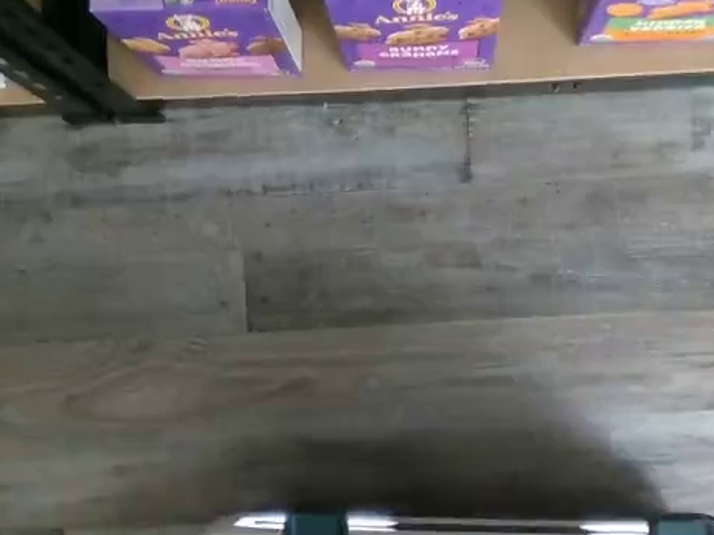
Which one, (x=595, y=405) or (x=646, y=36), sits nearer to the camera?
(x=646, y=36)

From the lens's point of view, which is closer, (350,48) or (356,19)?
(356,19)

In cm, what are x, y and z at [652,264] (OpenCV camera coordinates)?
(29.8, -0.3, 94.0)

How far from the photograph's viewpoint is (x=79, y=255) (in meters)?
1.002

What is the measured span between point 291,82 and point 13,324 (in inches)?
15.42

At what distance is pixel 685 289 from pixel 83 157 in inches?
25.20

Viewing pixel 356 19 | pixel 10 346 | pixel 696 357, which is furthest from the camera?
pixel 10 346

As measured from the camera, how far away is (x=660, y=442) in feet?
3.019

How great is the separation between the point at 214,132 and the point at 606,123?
406 mm

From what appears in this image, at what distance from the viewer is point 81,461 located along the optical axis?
978 mm

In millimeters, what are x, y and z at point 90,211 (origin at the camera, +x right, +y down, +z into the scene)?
(-282, -59, 1006)

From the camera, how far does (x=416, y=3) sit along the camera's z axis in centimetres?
74.5

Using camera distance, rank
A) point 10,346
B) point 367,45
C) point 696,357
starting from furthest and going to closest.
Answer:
point 10,346, point 696,357, point 367,45

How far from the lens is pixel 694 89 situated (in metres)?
0.958

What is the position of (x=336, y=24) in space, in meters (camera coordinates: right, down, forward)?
(-0.017, -0.201, 0.790)

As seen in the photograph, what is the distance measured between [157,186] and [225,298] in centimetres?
14.0

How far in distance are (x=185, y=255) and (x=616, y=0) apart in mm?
490

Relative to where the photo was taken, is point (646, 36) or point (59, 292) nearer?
point (646, 36)

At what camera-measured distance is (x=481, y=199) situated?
3.167 feet

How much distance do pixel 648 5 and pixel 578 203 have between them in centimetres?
22.4

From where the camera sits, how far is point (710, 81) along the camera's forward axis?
0.957 meters

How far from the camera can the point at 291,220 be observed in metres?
0.983

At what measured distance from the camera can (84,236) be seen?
1004 millimetres
